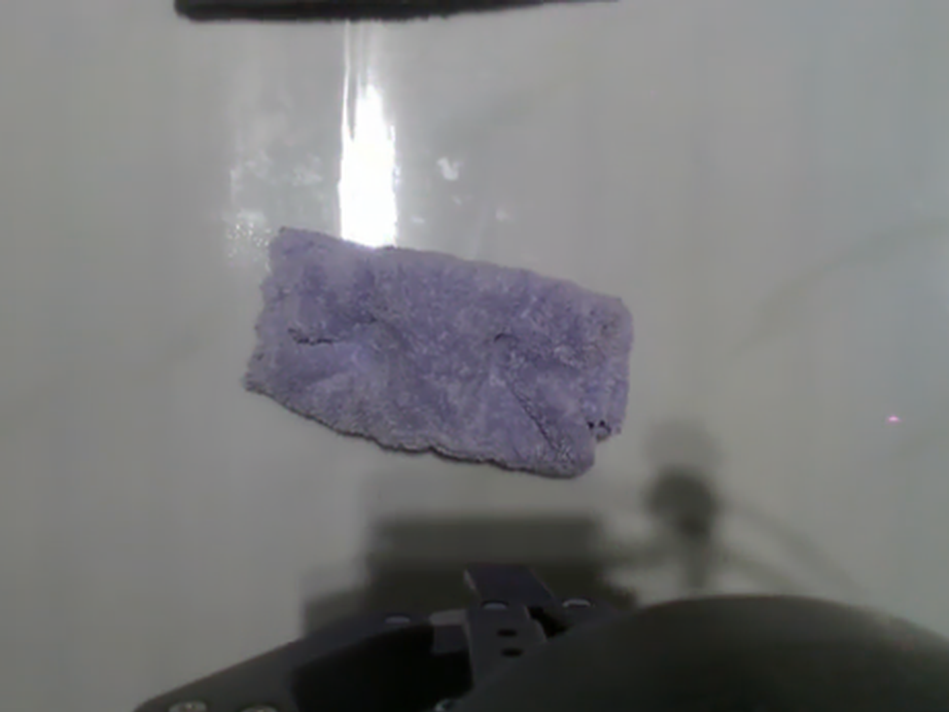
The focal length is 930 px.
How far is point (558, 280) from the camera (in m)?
0.369
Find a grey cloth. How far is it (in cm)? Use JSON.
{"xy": [449, 357], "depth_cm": 35.7}
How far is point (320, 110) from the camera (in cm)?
40.0
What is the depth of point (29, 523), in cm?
40.7
